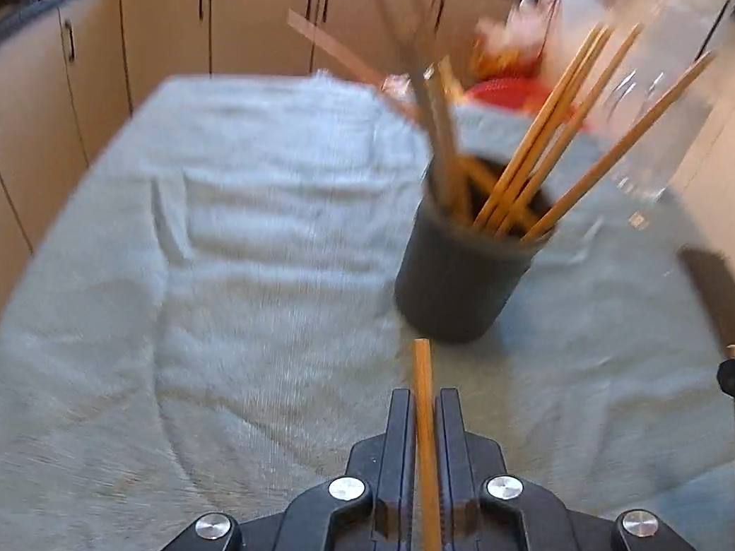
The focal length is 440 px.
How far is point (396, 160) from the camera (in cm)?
42.0
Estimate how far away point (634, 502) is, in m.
0.238
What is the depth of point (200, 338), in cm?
24.8
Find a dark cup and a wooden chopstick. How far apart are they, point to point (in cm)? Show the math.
Dark cup: at (458, 276), depth ≈ 24.3 cm
Wooden chopstick: at (564, 206), depth ≈ 22.9 cm
Offset across the image ≈ 7.0 cm
Depth offset = 24.3 - 22.9 = 1.4 cm
Straight-line distance = √(offset across the image² + depth offset²) = √(7.0² + 1.4²) = 7.1 cm
